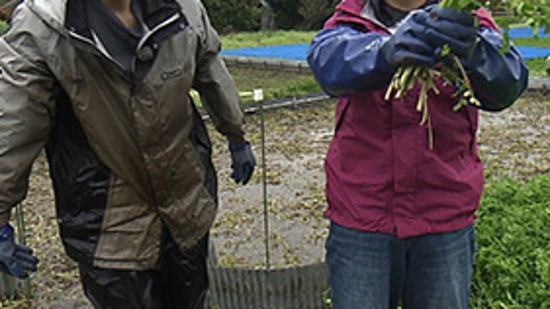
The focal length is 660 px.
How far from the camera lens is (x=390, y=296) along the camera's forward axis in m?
1.96

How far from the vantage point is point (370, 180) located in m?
1.83

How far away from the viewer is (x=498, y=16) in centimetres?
159

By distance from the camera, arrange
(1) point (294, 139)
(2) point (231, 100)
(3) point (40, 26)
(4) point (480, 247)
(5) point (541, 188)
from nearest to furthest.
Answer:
(3) point (40, 26) → (2) point (231, 100) → (4) point (480, 247) → (5) point (541, 188) → (1) point (294, 139)

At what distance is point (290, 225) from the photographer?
5.00 meters

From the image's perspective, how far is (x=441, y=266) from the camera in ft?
6.18

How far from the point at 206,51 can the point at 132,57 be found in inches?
11.4

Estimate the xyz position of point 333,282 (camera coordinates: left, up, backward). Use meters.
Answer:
(-0.18, -0.39, -1.98)

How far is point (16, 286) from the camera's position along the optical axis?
3900 mm

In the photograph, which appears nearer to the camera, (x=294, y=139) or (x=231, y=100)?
(x=231, y=100)

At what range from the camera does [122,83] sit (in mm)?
1958

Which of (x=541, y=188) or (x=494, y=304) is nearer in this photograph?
(x=494, y=304)

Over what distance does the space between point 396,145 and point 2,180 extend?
1144mm

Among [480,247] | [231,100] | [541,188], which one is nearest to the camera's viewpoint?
[231,100]

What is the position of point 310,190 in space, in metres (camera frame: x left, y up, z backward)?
(-0.33, -0.32, -5.89)

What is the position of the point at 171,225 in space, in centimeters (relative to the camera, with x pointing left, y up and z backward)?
(32, -23, -212)

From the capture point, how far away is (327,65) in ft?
5.50

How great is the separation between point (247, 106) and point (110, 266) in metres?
8.02

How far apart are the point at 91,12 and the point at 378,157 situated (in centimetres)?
96

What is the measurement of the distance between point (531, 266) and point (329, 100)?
8482mm

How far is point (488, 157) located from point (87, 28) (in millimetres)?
5453

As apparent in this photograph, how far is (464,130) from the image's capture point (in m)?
1.83

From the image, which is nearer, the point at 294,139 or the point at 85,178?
the point at 85,178
